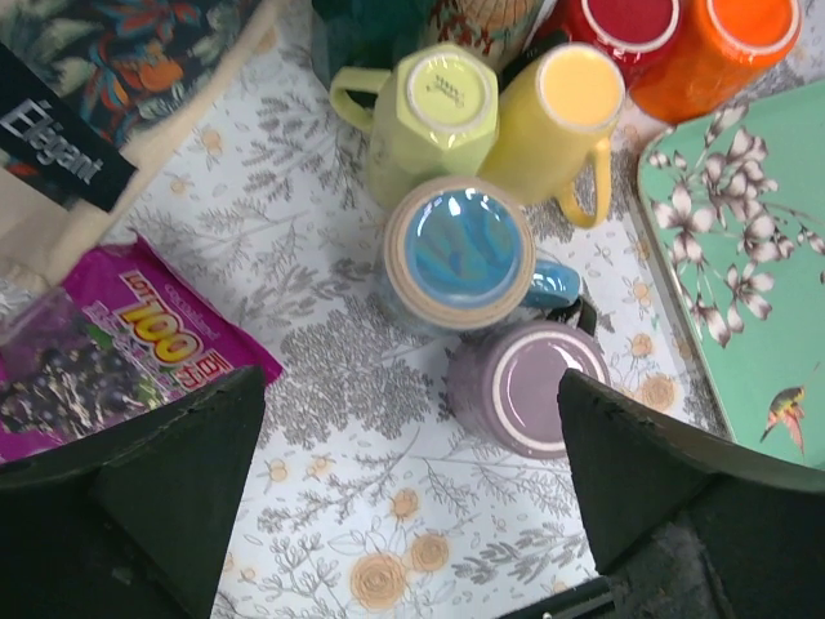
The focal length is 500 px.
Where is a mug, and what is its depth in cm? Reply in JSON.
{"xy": [562, 102], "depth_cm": 29.3}
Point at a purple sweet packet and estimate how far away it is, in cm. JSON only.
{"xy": [121, 341], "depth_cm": 27.7}
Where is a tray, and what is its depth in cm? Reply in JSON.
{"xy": [731, 194], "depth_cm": 41.4}
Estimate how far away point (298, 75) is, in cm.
37.9
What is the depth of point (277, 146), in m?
0.372
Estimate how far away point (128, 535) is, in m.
0.079
